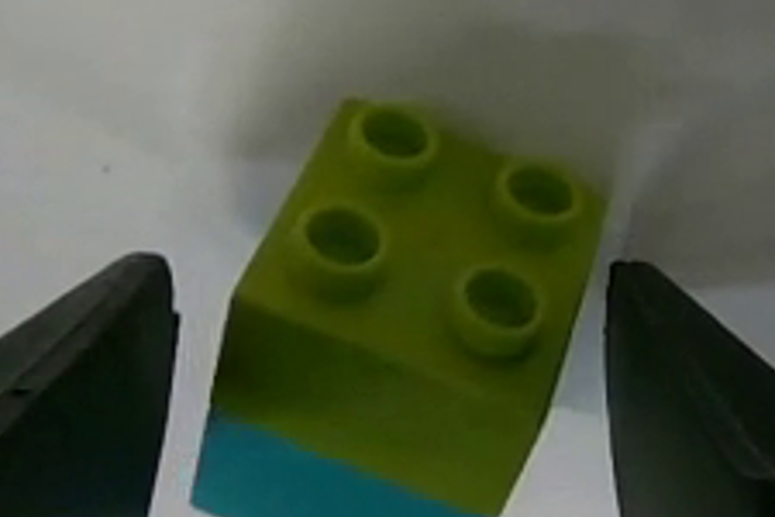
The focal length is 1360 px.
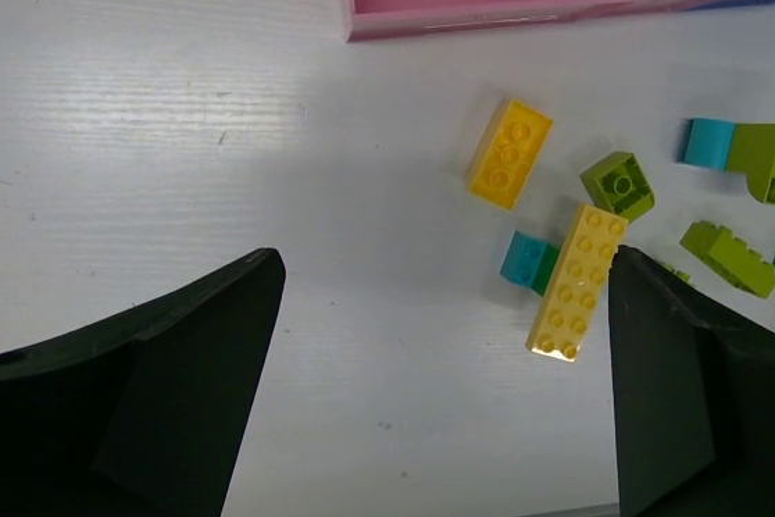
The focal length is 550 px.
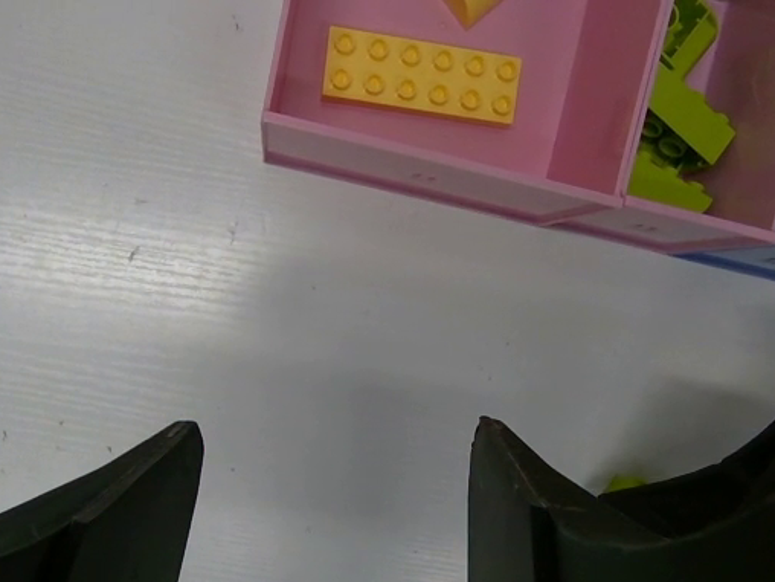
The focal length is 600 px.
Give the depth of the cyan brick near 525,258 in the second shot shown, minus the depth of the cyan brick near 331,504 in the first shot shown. 21.0 cm
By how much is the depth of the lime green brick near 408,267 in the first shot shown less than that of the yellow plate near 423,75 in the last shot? 15.4 cm
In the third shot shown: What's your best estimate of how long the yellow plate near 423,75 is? ~9.6 cm
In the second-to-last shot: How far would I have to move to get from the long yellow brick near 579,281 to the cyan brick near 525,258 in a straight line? ~3.8 cm
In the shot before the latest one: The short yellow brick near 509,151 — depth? ~33.7 cm
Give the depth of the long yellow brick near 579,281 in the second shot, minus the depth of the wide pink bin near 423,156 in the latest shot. 9.8 cm
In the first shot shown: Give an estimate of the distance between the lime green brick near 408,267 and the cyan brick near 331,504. ~2.8 cm
